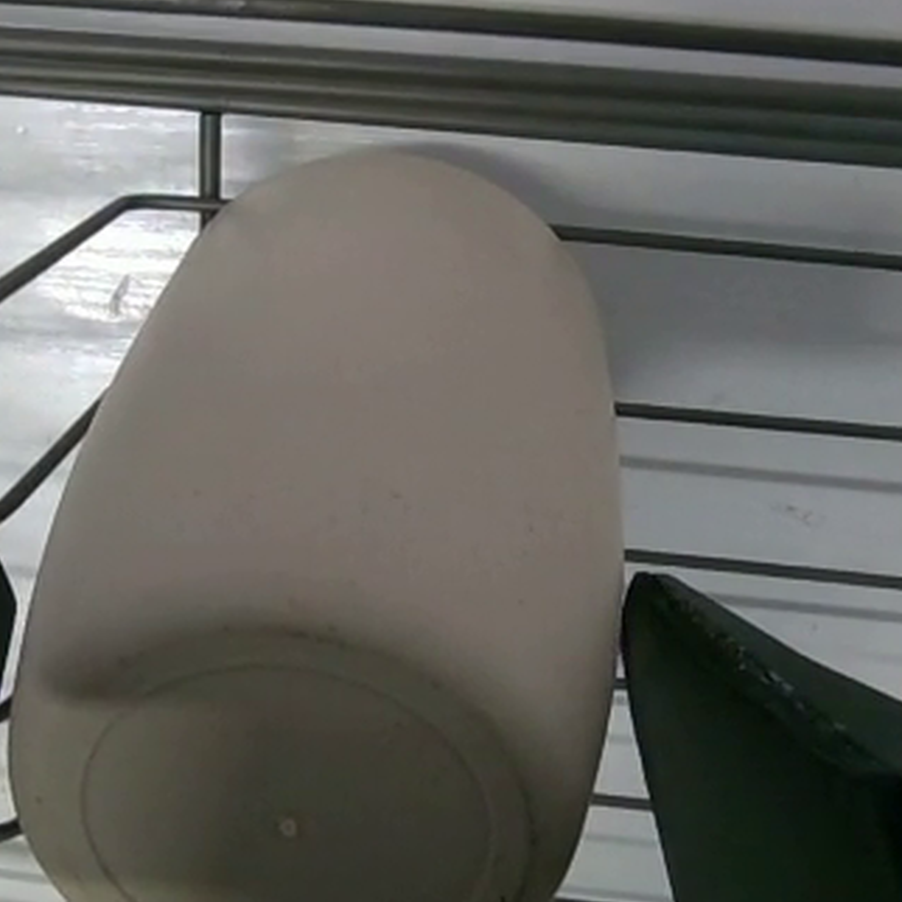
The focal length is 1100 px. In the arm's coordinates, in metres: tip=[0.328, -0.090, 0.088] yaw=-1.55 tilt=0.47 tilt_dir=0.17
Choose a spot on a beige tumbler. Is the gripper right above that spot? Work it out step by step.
Beige tumbler: pixel (320, 651)
Spot straight below the gripper: (313, 591)
Error right in the picture: about 0.008 m
Error up in the picture: about 0.027 m (measured parallel to the ground, though from here the point appears below the landing spot)
Picture right, in the arm's axes = (cos(yaw), sin(yaw)) = (cos(-1.55), sin(-1.55)) = (0.021, -1.000)
Picture up, in the arm's axes = (-sin(yaw), cos(yaw)) = (1.000, 0.021)
Move = error right * picture right + error up * picture up = 0.008 * (0.021, -1.000) + 0.027 * (1.000, 0.021) = (0.027, -0.007) m
Goal = tip + move = (0.328, -0.090) + (0.027, -0.007) = (0.355, -0.097) m
Distance to move = sqrt(0.027^2 + (-0.007)^2) = 0.028 m
Lined up (within 0.02 m)? 0.028 >= 0.02, so no
